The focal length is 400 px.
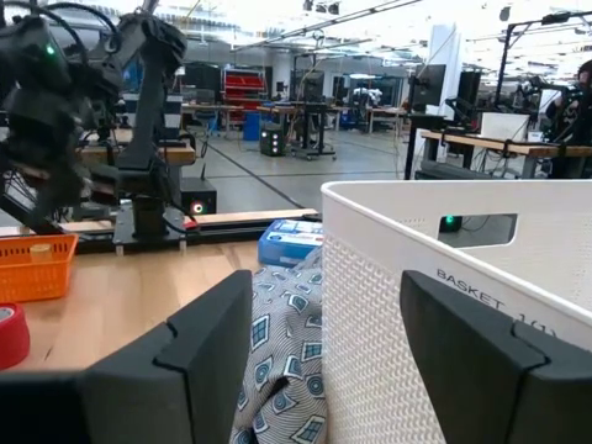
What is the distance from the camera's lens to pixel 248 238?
78.1 cm

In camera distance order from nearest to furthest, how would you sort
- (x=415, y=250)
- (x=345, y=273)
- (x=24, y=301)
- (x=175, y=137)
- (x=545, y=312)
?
(x=545, y=312) < (x=415, y=250) < (x=345, y=273) < (x=24, y=301) < (x=175, y=137)

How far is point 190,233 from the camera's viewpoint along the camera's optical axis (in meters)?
0.74

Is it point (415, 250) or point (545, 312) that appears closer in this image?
point (545, 312)

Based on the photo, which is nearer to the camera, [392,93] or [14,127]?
[14,127]

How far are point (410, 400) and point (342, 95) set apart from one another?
18.988 ft

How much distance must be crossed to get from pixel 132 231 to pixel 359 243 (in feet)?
2.06

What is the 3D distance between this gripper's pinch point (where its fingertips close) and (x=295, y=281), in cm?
21.3

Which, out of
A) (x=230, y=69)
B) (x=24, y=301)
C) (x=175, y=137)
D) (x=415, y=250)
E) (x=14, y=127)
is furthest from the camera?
(x=230, y=69)

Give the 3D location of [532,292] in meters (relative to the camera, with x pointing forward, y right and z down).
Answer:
(0.110, 0.065, 0.020)

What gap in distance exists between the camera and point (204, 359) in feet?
0.21

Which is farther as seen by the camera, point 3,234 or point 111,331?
point 3,234

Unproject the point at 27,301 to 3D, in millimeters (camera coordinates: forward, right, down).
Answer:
(518, -352, 104)

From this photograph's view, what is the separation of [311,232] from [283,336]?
1.515ft

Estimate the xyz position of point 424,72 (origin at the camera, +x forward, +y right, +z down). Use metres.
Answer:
(3.943, 1.279, -1.487)

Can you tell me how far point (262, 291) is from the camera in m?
0.31

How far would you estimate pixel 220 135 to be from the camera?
18.357 ft

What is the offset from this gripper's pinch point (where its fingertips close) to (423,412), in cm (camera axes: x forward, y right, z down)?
(5.5, 4.3, 6.1)

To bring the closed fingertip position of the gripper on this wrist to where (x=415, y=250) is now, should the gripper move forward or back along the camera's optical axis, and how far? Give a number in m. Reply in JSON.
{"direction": "forward", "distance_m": 0.044}

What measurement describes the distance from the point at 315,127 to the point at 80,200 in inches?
212.67

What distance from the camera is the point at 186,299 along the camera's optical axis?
551 mm

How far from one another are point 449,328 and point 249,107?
18.485 feet

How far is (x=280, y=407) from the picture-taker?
0.796 ft

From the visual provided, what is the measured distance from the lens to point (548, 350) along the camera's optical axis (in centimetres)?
6.3

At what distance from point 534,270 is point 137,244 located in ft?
1.96

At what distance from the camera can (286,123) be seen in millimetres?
5525

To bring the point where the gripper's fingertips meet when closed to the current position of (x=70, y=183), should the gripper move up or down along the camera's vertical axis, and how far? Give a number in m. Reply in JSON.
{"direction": "up", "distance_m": 0.060}
